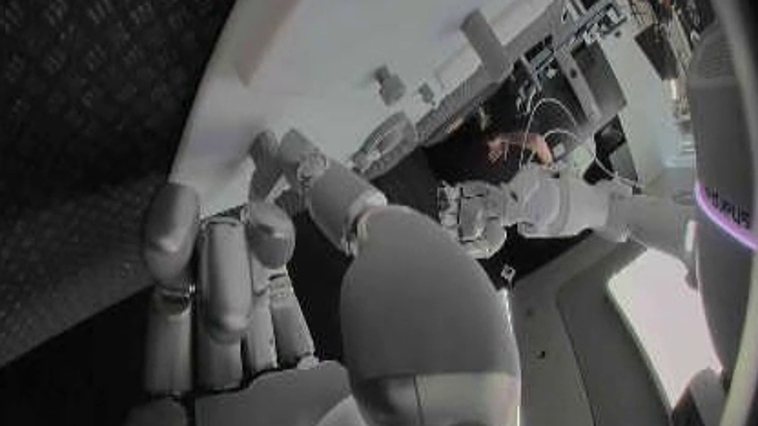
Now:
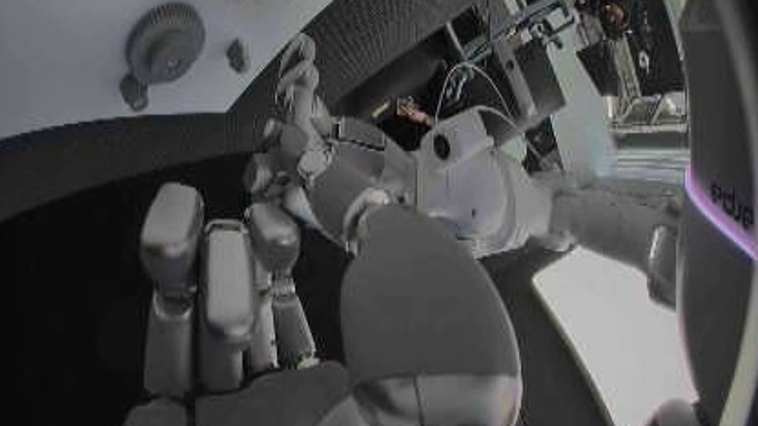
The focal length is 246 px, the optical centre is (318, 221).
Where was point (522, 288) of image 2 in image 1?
[596, 292]
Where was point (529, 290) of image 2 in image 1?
[603, 294]
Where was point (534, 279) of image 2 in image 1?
[609, 282]
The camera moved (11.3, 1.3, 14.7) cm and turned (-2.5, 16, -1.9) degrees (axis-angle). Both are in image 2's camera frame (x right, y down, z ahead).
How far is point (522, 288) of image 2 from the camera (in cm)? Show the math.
Match in image 1: (596, 292)
Lens distortion: too large to triangulate
Depth by eye ~ 178.0 cm
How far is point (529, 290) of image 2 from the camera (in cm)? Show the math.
Match in image 1: (603, 294)
Lens distortion: too large to triangulate
Depth by eye ~ 171.8 cm
